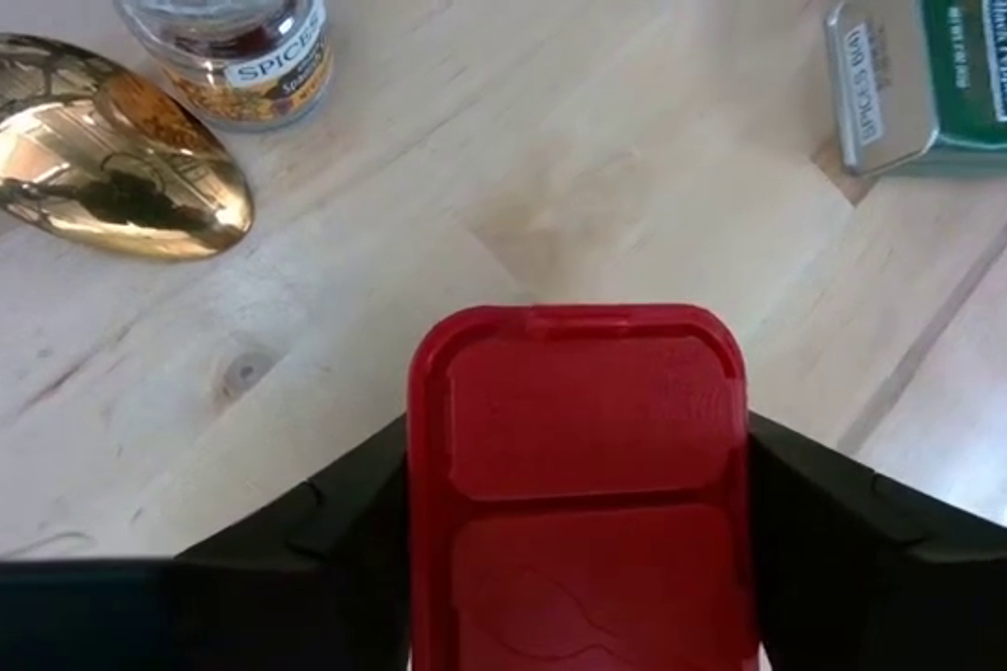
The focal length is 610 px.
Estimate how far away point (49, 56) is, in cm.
13.3
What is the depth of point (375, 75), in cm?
16.4
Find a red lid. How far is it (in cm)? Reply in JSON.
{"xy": [575, 474], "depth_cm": 7.8}
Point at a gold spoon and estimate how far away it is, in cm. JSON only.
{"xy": [94, 151], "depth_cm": 13.6}
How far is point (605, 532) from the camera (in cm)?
7.7
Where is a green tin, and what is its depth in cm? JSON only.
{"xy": [987, 84], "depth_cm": 17.1}
